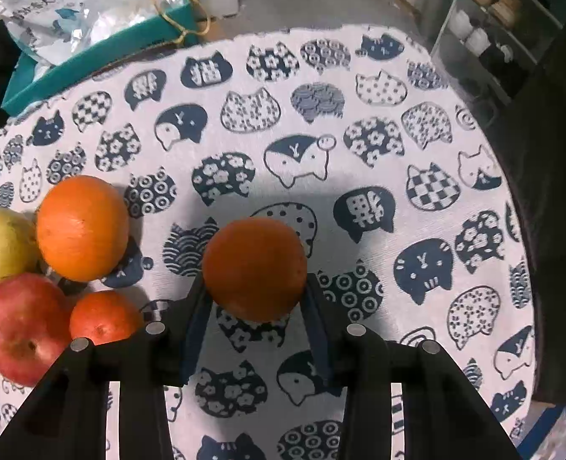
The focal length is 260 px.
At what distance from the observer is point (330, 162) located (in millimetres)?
161

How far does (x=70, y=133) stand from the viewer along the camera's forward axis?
15.2cm

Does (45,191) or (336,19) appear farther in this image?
(336,19)

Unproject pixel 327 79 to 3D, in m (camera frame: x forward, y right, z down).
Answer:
(0.172, 0.036, -0.113)

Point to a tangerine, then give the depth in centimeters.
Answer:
(105, 318), 10.2 centimeters

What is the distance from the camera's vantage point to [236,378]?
0.127 meters

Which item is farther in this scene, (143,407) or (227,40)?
(227,40)

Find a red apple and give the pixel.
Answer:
[25, 326]

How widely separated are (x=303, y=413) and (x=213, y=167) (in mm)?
160

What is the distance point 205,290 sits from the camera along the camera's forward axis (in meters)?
0.100

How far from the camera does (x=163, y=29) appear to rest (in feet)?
0.807

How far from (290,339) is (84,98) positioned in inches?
9.54

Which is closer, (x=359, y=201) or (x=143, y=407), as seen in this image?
(x=143, y=407)

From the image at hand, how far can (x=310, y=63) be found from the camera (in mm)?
173

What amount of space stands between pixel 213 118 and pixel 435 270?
175mm

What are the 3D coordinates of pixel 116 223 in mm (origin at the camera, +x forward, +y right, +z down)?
(116, -87, -2)

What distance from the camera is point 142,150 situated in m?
0.159

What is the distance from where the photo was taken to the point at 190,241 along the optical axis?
149 millimetres

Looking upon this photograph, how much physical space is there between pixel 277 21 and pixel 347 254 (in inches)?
39.66
